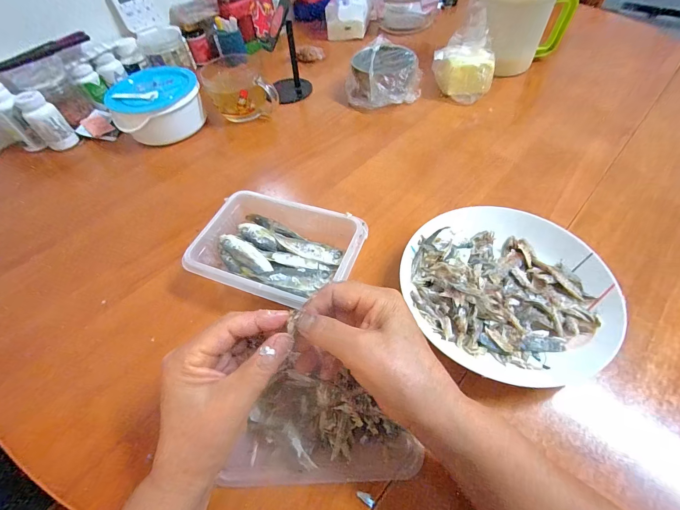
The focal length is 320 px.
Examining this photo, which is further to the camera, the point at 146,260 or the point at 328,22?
the point at 328,22

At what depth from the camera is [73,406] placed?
0.315 metres

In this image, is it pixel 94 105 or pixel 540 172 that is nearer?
pixel 540 172

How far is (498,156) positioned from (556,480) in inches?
17.03

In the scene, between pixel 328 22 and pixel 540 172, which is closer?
pixel 540 172

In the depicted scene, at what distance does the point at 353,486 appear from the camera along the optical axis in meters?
0.261

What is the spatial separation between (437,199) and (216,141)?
41.0 cm

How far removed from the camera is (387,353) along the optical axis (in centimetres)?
20.1

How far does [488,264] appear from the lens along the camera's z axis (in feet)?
1.158

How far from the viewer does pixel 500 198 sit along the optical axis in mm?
441

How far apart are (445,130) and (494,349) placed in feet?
1.258

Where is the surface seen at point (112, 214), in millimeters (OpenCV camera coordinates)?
(-339, -61, 477)

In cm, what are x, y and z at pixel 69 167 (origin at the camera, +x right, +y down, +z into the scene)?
(-48.7, -15.8, 57.4)

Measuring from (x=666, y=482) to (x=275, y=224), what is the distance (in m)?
0.423

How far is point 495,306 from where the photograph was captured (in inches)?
12.67

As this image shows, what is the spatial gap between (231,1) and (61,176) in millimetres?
537

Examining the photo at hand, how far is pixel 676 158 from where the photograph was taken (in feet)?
1.523

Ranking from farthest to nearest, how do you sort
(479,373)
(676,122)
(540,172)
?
1. (676,122)
2. (540,172)
3. (479,373)

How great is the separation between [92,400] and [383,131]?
532 mm

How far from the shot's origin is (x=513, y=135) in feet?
1.711

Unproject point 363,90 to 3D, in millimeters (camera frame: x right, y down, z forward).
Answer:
(44, -302, 587)

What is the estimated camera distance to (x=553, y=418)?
279mm

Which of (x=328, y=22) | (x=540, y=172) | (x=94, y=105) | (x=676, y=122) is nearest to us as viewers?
(x=540, y=172)
